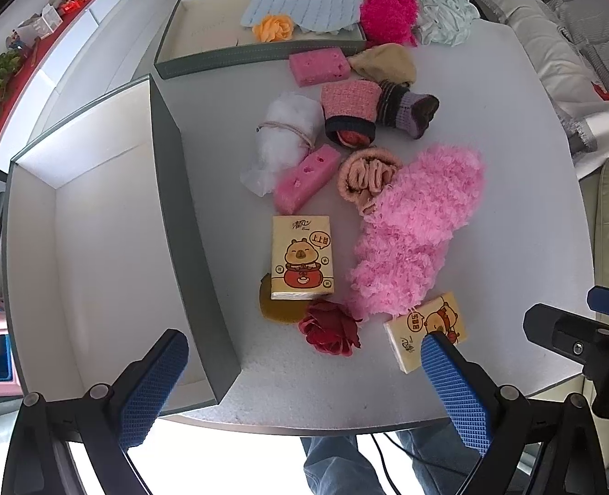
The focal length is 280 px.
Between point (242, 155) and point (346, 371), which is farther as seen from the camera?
point (242, 155)

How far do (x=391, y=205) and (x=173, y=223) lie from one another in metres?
0.18

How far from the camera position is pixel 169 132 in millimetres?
255

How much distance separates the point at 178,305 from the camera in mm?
264

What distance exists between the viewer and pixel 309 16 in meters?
0.34

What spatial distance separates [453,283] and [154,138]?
343mm

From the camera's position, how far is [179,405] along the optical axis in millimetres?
152

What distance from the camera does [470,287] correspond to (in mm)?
299

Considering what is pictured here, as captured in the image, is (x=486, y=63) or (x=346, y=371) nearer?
(x=346, y=371)

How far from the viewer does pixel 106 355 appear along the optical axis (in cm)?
24.6

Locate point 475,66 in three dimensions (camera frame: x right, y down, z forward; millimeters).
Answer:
(318, -336, 371)

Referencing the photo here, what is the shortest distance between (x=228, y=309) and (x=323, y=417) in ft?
0.49

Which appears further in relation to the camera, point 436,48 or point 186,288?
point 436,48

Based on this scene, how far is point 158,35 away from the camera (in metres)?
0.37

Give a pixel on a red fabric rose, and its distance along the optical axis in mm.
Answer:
(331, 327), 233 mm

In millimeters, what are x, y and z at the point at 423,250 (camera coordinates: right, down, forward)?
(106, 3, 235)

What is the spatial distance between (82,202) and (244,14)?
389 millimetres

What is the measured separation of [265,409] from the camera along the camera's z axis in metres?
0.25

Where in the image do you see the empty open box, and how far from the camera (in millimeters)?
(86, 259), 265 millimeters
